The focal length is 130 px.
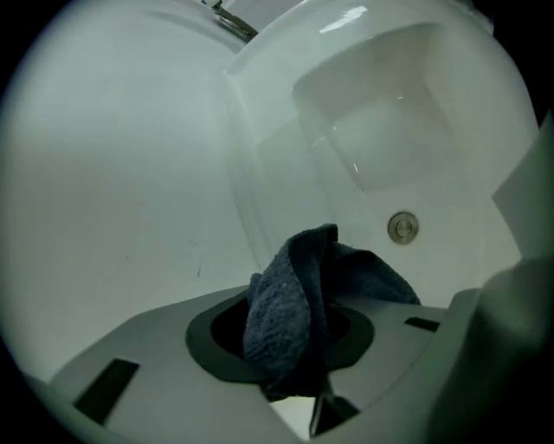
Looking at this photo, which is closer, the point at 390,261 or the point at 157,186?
the point at 157,186

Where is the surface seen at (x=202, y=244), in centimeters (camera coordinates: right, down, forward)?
(-8.3, 2.7, 13.4)

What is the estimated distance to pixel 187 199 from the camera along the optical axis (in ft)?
0.43

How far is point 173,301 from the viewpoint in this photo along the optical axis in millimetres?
93

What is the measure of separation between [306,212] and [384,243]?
194 millimetres

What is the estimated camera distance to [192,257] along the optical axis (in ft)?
0.40

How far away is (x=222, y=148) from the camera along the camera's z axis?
18.4 cm

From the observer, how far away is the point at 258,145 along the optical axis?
0.20 metres

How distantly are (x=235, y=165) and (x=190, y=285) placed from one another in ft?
0.57

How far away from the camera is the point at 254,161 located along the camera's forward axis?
20.3cm

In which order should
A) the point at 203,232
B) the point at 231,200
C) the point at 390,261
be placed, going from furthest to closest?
the point at 390,261, the point at 231,200, the point at 203,232

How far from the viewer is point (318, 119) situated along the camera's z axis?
20.3cm

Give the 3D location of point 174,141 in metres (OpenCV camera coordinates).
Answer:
(-0.135, -0.104, 0.129)

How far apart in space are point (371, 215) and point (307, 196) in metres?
0.15

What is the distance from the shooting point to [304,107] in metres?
0.18

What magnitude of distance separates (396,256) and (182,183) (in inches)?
15.55

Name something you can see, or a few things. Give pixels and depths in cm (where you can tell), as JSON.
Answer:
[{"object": "white ceramic sink", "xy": [259, 146], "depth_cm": 20.2}, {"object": "round metal drain", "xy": [403, 228]}, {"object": "dark blue terry cloth", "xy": [294, 295]}, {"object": "chrome faucet", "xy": [231, 17]}]

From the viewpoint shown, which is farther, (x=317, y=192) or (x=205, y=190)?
(x=317, y=192)
